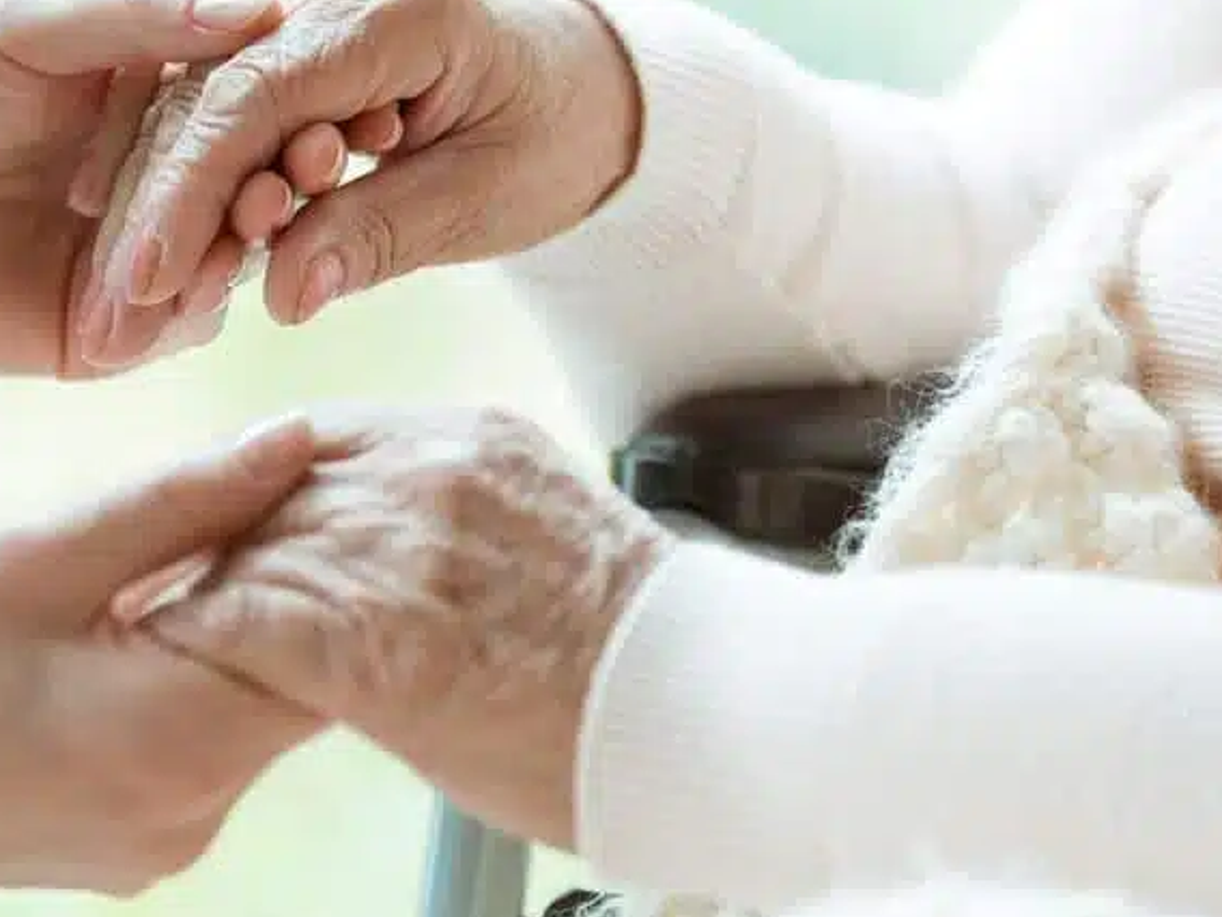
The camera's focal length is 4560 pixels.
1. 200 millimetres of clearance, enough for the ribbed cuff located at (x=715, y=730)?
Yes.
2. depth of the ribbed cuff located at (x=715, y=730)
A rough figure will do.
Around 1066 millimetres.
